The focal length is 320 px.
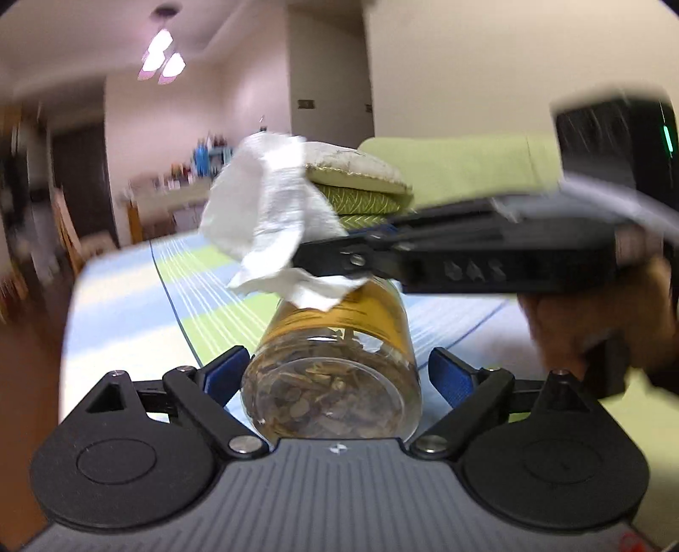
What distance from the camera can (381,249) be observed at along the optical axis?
119 millimetres

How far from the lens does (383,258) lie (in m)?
0.119

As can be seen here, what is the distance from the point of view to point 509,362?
222 mm

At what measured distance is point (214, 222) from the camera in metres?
0.149

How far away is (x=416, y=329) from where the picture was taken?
0.916 ft

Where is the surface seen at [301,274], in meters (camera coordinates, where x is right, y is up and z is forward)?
(-0.017, 0.001, 0.131)

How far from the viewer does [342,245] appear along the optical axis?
12.9cm

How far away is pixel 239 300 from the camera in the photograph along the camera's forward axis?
37.1cm

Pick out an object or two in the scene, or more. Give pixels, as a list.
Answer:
- green sofa (467, 170)

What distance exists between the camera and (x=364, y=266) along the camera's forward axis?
0.420 ft
